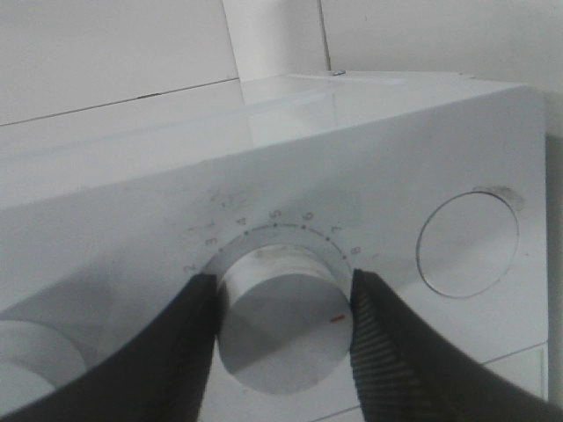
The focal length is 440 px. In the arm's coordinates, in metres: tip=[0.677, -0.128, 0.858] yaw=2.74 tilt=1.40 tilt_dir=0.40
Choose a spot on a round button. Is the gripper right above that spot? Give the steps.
Round button: at (468, 241)
Where the gripper would land: (282, 307)
Offset right in the picture ≈ -0.009 m, after correcting for the viewing angle (in raw pixels, the point is right of the landing spot)
Offset up in the picture ≈ -0.015 m, after correcting for the viewing angle (in raw pixels, the point is above the landing spot)
Picture right, in the arm's axes = (cos(yaw), sin(yaw)) = (cos(2.74), sin(2.74)) = (-0.920, 0.391)
Picture up, in the arm's axes = (-sin(yaw), cos(yaw)) = (-0.391, -0.920)
Move = offset right · picture right + offset up · picture up = -0.009 · (-0.920, 0.391) + (-0.015) · (-0.391, -0.920) = (0.014, 0.010) m
Goal = tip + move = (0.677, -0.128) + (0.014, 0.010) = (0.691, -0.118) m
Distance to move = √(0.014² + 0.010²) = 0.017 m
Lined up (within 0.02 m)? 0.017 < 0.02, so yes
